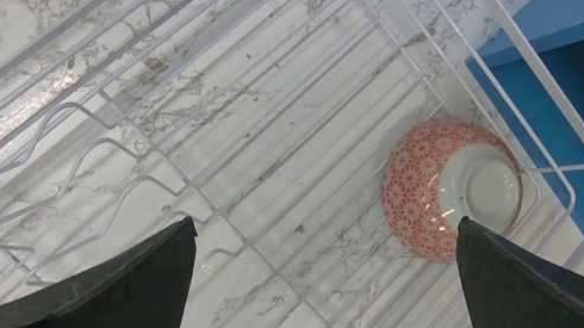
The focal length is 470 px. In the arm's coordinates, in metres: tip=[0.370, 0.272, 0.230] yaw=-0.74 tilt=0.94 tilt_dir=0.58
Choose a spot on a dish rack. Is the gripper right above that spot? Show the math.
Dish rack: pixel (238, 85)
Going straight down, the gripper lands at: (235, 205)
Offset right in the picture ≈ 0.001 m
Offset up in the picture ≈ 0.089 m
Picture right, in the arm's axes = (cos(yaw), sin(yaw)) = (cos(-0.74), sin(-0.74)) = (0.738, -0.674)
Picture up, in the arm's axes = (-sin(yaw), cos(yaw)) = (0.674, 0.738)
Move = offset right × picture right + offset up × picture up = 0.001 × (0.738, -0.674) + 0.089 × (0.674, 0.738) = (0.061, 0.065) m
New position = tip + move = (0.370, 0.272) + (0.061, 0.065) = (0.431, 0.337) m
Length of the move = √(0.061² + 0.065²) = 0.089 m
Lined up (within 0.02 m)? 0.089 ≥ 0.02, so no
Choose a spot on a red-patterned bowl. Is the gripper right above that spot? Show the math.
Red-patterned bowl: pixel (449, 171)
Going straight down, the gripper lands at: (235, 205)
Offset right in the picture ≈ 0.137 m
Offset up in the picture ≈ 0.024 m
Picture right, in the arm's axes = (cos(yaw), sin(yaw)) = (cos(-0.74), sin(-0.74)) = (0.738, -0.674)
Picture up, in the arm's axes = (-sin(yaw), cos(yaw)) = (0.674, 0.738)
Move = offset right × picture right + offset up × picture up = 0.137 × (0.738, -0.674) + 0.024 × (0.674, 0.738) = (0.117, -0.075) m
New position = tip + move = (0.370, 0.272) + (0.117, -0.075) = (0.487, 0.197) m
Length of the move = √(0.117² + (-0.075)²) = 0.139 m
Lined up (within 0.02 m)? 0.139 ≥ 0.02, so no
